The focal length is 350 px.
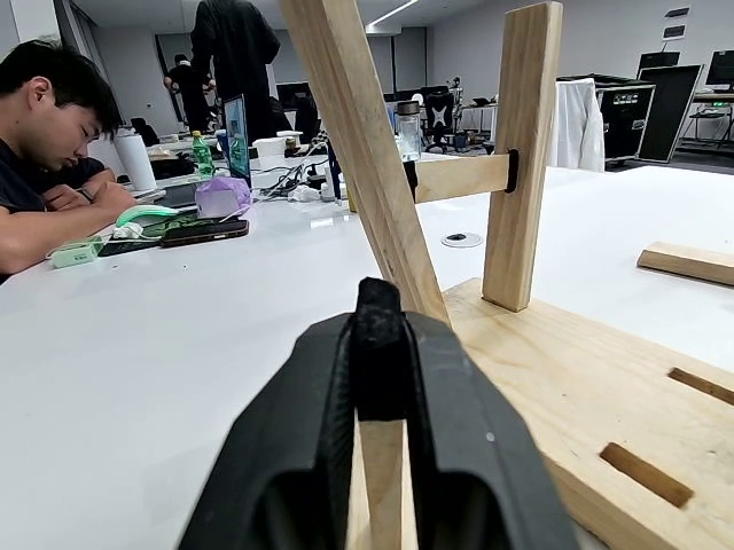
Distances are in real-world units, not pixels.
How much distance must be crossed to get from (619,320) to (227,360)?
11.93 inches

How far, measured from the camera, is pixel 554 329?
0.23 metres

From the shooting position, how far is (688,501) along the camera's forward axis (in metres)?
0.13

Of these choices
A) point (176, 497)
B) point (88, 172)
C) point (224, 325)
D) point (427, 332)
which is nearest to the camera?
point (427, 332)

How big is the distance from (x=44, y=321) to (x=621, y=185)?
0.80 m

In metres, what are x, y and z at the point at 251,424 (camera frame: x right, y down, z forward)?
(-0.021, 0.022, 0.061)

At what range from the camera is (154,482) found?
0.18 m

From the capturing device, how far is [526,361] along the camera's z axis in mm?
210

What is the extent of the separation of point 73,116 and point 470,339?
0.91m

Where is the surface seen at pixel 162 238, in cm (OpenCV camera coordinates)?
(-32.9, -9.5, 53.8)

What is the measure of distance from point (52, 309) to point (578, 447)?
472 millimetres

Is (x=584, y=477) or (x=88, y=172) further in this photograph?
(x=88, y=172)

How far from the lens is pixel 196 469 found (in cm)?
18.9

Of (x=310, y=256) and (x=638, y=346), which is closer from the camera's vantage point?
(x=638, y=346)

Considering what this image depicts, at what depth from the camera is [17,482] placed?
0.608 ft

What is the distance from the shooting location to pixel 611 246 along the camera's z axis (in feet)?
1.26

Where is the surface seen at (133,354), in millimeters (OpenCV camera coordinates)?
(-194, 44, 280)

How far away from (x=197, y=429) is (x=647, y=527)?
22.5 cm

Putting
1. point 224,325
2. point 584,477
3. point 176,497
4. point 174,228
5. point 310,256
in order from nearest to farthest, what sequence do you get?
1. point 584,477
2. point 176,497
3. point 224,325
4. point 310,256
5. point 174,228

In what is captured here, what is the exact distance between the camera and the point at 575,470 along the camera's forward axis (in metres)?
0.15

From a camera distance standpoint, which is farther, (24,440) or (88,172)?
(88,172)

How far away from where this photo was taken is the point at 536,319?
0.811ft

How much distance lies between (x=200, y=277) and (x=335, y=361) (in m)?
0.38
